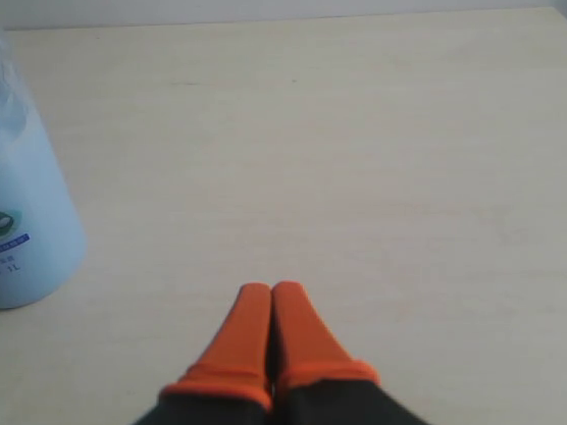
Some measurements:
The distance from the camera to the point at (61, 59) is 555 millimeters.
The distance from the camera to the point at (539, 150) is 457 millimeters.
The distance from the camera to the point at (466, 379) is 309 millimeters.
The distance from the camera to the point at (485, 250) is 377 millimeters.
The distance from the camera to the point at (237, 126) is 475 millimeters.
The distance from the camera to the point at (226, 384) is 77 millimeters.
